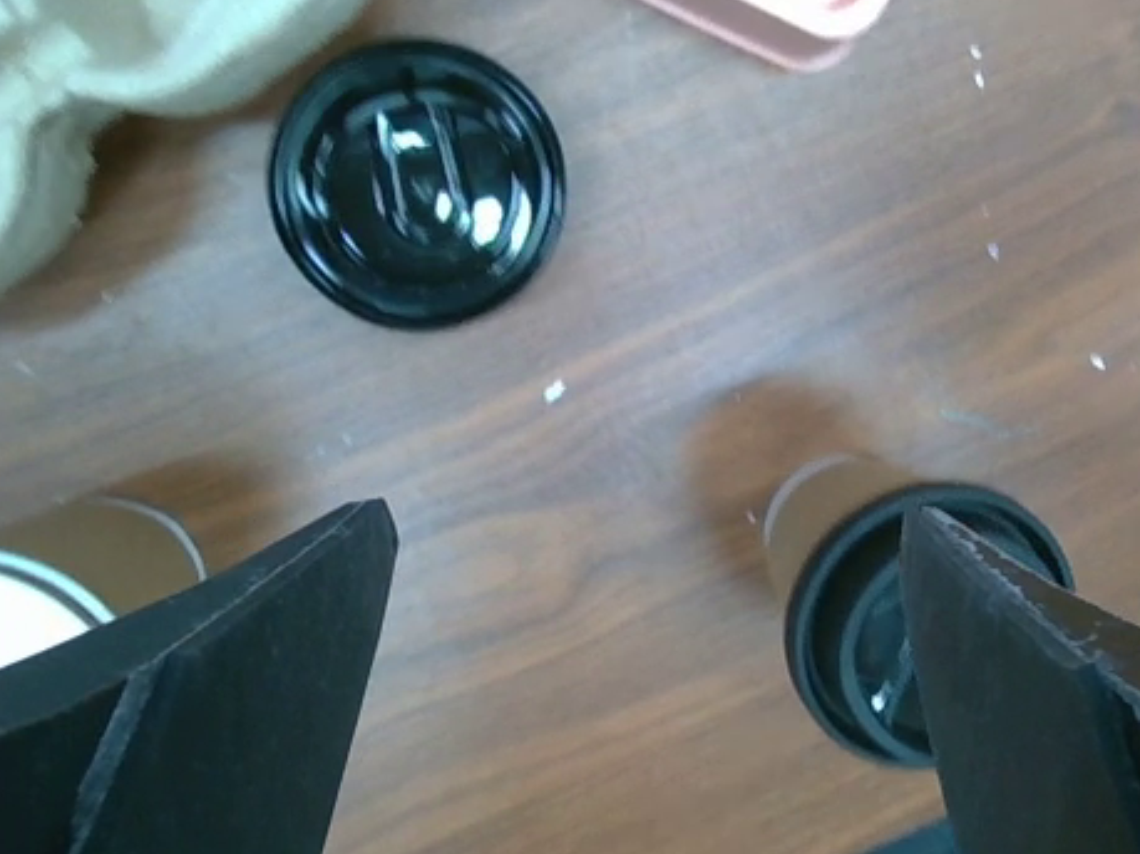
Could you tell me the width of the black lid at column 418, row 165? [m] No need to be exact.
My estimate is 0.09 metres.

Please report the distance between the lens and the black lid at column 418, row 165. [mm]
About 310 millimetres.

